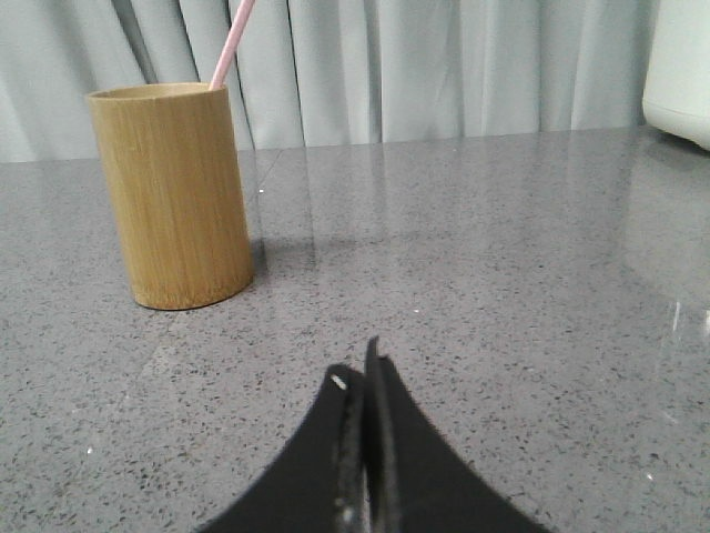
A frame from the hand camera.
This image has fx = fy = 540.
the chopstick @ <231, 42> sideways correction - left: 7.7 cm
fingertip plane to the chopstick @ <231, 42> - 25.2 cm
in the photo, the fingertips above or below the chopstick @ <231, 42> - below
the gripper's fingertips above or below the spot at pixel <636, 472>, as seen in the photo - above
